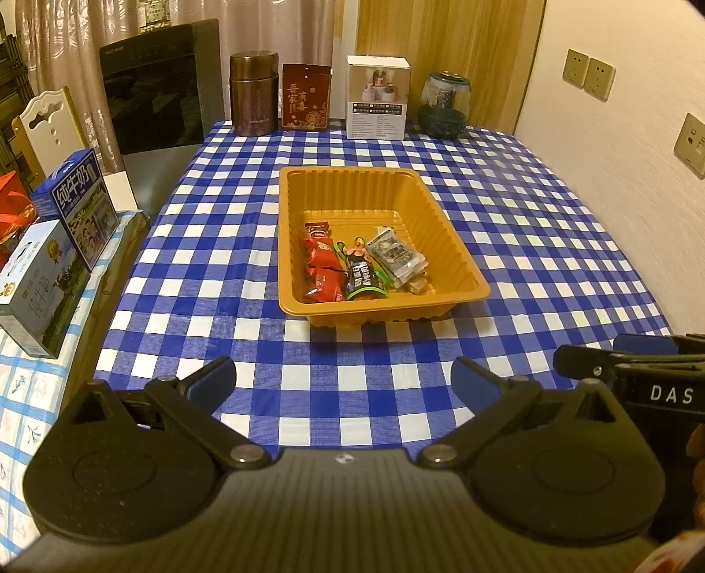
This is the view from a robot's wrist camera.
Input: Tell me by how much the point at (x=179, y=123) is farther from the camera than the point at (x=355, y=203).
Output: approximately 29.0 cm
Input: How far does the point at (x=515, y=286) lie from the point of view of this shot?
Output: approximately 41.1 cm
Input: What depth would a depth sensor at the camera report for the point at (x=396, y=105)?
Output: approximately 64.7 cm
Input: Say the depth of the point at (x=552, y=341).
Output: approximately 35.0 cm
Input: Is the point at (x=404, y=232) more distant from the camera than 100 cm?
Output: nope
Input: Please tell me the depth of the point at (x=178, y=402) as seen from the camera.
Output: approximately 7.7 cm
